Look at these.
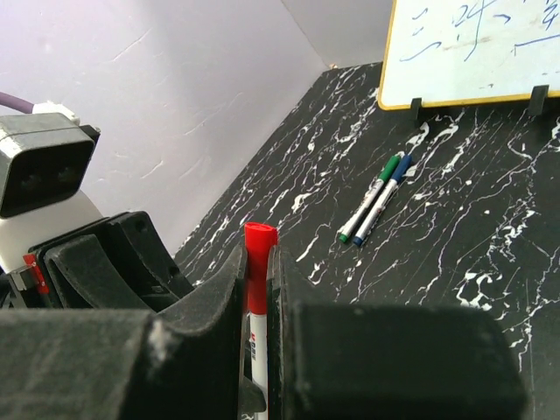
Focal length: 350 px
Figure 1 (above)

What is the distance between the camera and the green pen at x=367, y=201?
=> Around 45.3 centimetres.
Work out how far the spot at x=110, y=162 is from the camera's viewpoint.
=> The camera is 67.4 centimetres from the spot at x=110, y=162.
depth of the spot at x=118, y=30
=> That's 63.0 centimetres.
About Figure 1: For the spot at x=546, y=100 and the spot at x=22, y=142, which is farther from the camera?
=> It's the spot at x=546, y=100.
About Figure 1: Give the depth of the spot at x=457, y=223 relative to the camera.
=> It's 36.1 centimetres away.
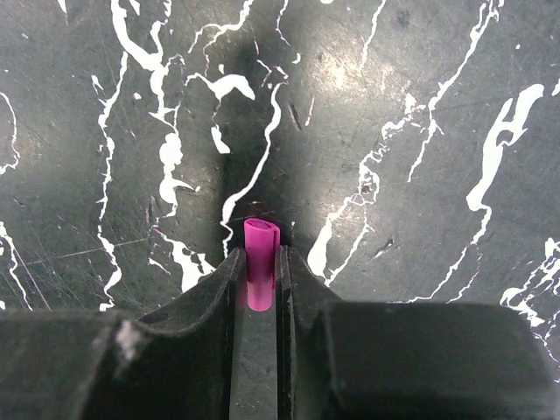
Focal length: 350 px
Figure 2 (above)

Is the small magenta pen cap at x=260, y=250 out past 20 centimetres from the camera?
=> No.
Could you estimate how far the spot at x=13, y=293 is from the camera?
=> It's roughly 15.6 centimetres from the lens.
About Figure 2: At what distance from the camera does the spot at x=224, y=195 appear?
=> 14.1 centimetres, roughly.
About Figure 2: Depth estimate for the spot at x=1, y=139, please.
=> 12.9 centimetres, roughly.
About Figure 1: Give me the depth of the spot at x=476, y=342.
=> The depth is 3.2 centimetres.
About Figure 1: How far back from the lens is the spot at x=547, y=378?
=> Around 24.2 centimetres.
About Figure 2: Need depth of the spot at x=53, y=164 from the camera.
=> About 13.4 centimetres from the camera.
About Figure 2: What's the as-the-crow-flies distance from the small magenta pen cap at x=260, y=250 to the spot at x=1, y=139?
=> The distance is about 10.7 centimetres.
